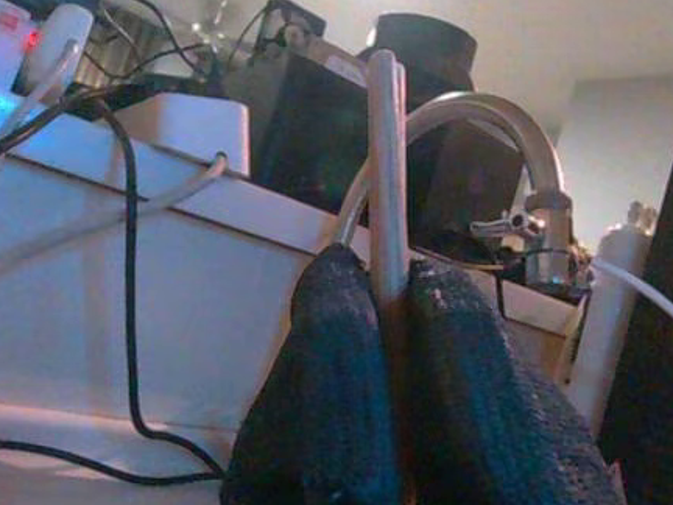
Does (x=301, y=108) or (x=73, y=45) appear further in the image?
(x=301, y=108)

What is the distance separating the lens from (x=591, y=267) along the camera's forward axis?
351 mm

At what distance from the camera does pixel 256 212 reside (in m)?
0.473

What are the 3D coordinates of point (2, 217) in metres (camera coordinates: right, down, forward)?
(-0.217, -0.022, 0.401)

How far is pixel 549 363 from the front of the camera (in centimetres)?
70.8

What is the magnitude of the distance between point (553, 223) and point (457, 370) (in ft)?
0.919

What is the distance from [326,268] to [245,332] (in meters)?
0.427

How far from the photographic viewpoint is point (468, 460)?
6.1 centimetres

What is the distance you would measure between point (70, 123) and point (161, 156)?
0.196 feet

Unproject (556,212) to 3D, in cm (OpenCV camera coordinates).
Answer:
(11.7, -2.1, 32.9)

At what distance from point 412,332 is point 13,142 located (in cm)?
33.4

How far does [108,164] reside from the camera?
16.24 inches

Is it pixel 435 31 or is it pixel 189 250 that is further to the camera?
pixel 435 31

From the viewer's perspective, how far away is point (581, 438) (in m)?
0.063

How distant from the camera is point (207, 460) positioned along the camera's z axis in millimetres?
472

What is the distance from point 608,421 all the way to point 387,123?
569mm

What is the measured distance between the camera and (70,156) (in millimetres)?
399

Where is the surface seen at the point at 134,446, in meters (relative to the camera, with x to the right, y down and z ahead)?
(-0.147, 0.142, 0.457)

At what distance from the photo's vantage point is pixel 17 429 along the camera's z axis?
16.58 inches

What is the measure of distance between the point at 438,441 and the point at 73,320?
0.421 m

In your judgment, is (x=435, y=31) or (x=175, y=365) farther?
(x=435, y=31)

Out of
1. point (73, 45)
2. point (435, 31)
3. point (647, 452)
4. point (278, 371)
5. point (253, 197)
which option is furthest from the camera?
point (435, 31)

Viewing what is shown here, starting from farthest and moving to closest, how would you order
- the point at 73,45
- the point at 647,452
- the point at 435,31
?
1. the point at 435,31
2. the point at 647,452
3. the point at 73,45
